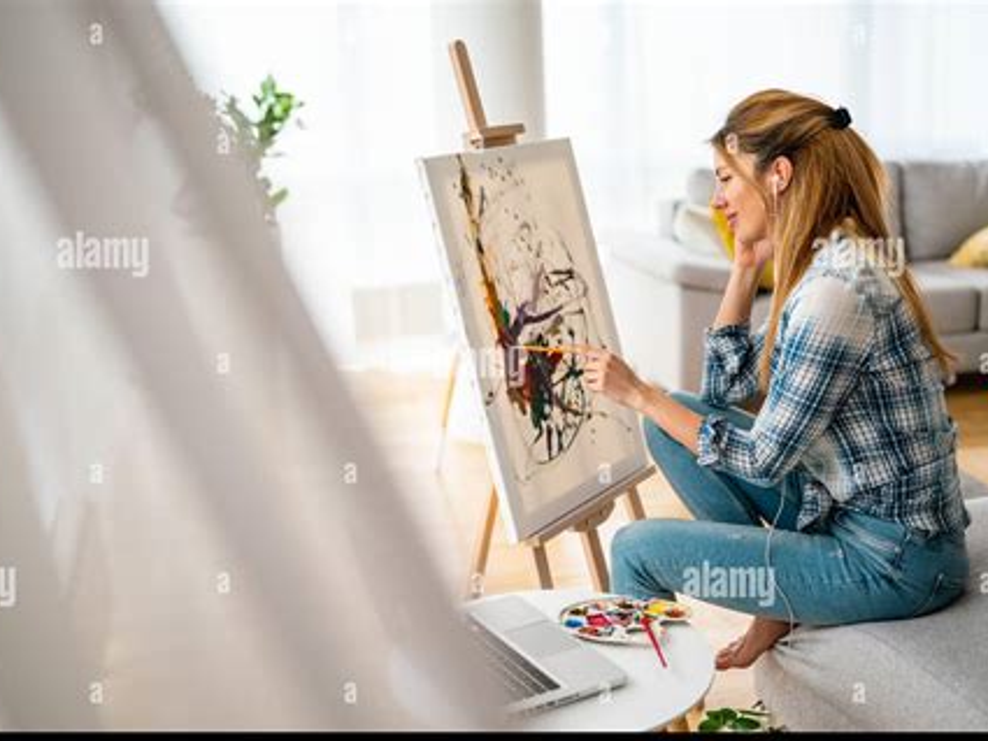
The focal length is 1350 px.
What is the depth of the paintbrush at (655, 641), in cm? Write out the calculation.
Edge pixels: (644, 615), (663, 668)
True size across the line of sight ≈ 7.3 cm
Apparent size = √((663 − 644)² + (668 − 615)²) = 56 px
Depth = focal length × true size / apparent size = 1350 × 7.3 / 56 = 176.0 cm
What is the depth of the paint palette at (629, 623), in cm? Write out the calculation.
Edge pixels: (558, 614), (686, 621)
True size across the line of sight ≈ 17.1 cm
Apparent size = √((686 − 558)² + (621 − 614)²) = 128 px
Depth = focal length × true size / apparent size = 1350 × 17.1 / 128 = 180.4 cm
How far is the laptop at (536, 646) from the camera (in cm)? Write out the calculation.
Edge pixels: (510, 594), (565, 705)
True size across the line of sight ≈ 15.4 cm
Apparent size = √((565 − 510)² + (705 − 594)²) = 124 px
Depth = focal length × true size / apparent size = 1350 × 15.4 / 124 = 167.7 cm
